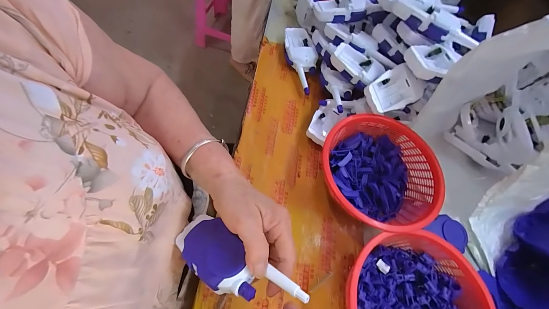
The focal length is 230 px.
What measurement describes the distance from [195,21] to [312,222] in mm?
1491

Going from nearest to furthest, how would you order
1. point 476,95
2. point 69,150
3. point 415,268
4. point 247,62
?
point 69,150
point 415,268
point 476,95
point 247,62

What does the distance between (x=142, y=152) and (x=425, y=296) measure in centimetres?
38.7

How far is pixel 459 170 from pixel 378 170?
216mm

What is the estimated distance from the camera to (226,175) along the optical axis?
262 millimetres

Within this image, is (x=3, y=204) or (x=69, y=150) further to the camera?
(x=69, y=150)

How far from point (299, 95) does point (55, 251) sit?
418mm

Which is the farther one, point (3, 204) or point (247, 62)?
point (247, 62)

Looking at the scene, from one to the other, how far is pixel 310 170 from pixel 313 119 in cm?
9.3

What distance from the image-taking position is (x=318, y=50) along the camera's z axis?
0.50 m

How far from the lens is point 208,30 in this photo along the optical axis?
1.37 metres

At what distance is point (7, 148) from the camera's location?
139 mm

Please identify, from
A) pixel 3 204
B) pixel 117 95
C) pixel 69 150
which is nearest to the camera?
pixel 3 204

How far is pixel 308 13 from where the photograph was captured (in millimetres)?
535

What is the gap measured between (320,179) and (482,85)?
1.044 ft

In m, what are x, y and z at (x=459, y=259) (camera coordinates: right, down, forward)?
(0.241, 0.137, 0.306)

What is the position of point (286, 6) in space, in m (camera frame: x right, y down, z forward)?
(0.031, -0.383, 0.609)

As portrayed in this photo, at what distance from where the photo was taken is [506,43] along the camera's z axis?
27.8cm

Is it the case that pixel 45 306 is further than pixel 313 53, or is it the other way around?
pixel 313 53

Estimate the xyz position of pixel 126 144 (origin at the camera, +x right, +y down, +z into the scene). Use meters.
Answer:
(-0.134, -0.009, 0.212)

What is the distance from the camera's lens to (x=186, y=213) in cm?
30.8

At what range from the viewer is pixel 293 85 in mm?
487

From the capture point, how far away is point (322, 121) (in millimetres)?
440
